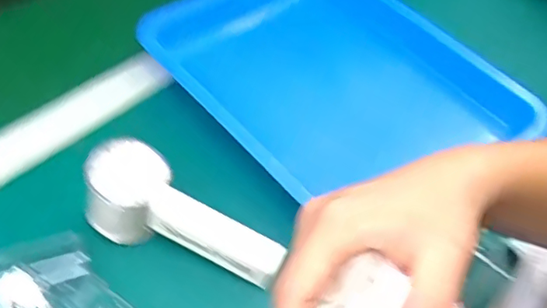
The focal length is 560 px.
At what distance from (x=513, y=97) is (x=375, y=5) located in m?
0.179

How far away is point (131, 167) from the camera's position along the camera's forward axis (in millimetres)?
404

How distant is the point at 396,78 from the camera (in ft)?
1.988

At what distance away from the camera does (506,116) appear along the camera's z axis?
21.42 inches

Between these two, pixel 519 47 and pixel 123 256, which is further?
pixel 519 47

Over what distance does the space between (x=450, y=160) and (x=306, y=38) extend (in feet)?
1.239

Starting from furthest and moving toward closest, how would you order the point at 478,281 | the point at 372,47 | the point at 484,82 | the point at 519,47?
1. the point at 519,47
2. the point at 372,47
3. the point at 484,82
4. the point at 478,281

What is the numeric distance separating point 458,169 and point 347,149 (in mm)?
361

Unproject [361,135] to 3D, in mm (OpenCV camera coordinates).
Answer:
(101, -21, 644)

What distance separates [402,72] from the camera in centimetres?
60.1

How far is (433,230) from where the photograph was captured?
0.249 meters

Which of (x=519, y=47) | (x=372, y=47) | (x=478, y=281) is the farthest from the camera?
(x=519, y=47)

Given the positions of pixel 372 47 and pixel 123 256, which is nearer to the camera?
pixel 123 256

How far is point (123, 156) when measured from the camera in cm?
40.5

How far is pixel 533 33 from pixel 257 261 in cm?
56.9

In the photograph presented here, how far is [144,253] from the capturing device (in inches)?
16.21

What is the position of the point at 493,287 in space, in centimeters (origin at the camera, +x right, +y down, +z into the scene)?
(17.7, 10.7, 44.9)

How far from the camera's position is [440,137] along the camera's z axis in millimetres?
598

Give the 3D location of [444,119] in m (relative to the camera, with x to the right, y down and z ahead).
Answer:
(0.178, -0.036, 0.584)

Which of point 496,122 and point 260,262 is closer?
point 260,262

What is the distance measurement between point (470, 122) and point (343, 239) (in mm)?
369

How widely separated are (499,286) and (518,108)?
17.9 centimetres

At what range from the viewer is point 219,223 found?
0.404m
